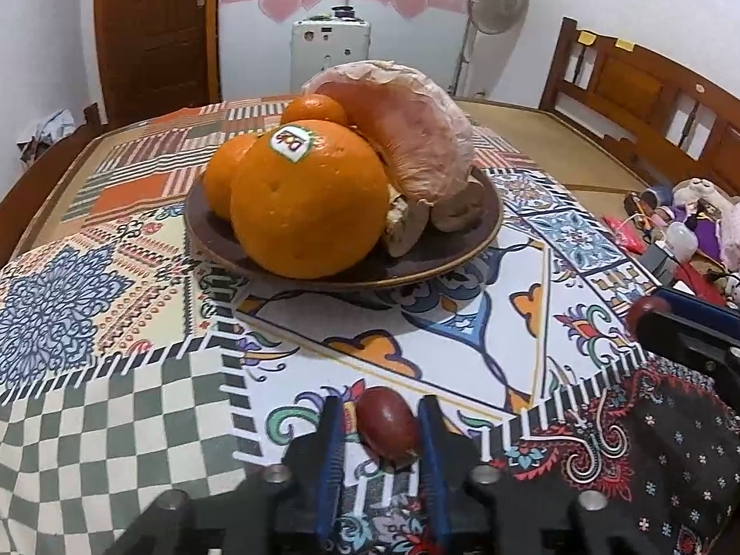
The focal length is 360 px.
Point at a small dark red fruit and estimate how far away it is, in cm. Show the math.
Location: (387, 425)
Endpoints: (362, 441), (412, 411)
Apparent size = sqrt((412 - 362)^2 + (441 - 411)^2) = 58 px
Real size ≈ 2.0 cm
Depth = focal length * real size / apparent size = 360 * 2.0 / 58 = 12.4 cm
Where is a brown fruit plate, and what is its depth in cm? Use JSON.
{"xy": [438, 252], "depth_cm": 17.8}
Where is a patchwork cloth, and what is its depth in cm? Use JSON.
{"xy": [114, 370], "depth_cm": 13.1}
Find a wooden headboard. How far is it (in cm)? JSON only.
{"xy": [628, 83], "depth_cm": 90.8}
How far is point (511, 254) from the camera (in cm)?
21.5
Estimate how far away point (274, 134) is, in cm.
11.9
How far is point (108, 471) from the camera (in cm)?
10.0
